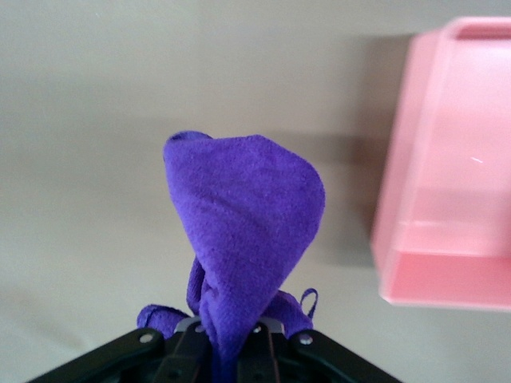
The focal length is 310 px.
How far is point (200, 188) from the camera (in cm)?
15.4
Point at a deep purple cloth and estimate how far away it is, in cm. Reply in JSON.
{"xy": [247, 197], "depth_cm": 14.7}
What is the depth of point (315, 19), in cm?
34.7
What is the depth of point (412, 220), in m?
0.448
